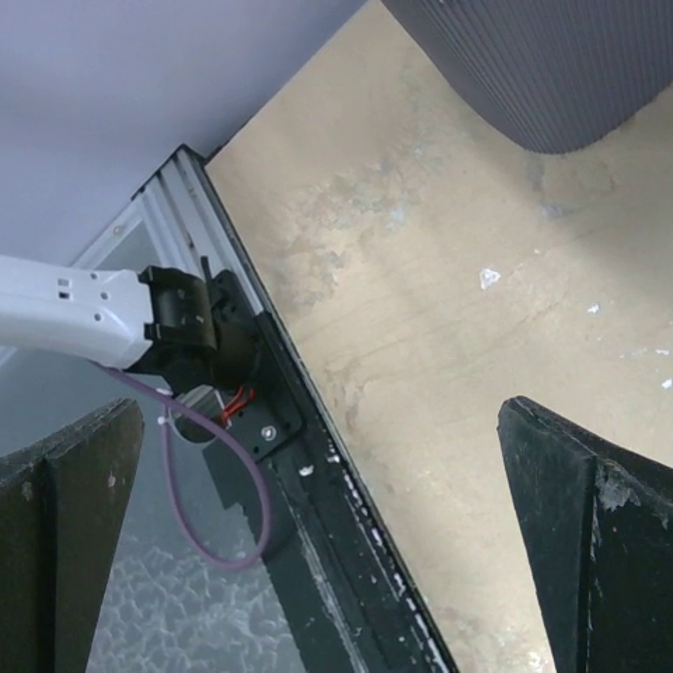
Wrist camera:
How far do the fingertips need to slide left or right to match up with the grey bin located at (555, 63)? About 14.4 centimetres right, I think.
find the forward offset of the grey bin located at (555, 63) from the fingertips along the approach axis 28.4 centimetres or so.
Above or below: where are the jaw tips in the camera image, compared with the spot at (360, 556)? In the camera image, the jaw tips are above the spot at (360, 556).
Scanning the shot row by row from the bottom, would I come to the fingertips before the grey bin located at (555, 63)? Yes.
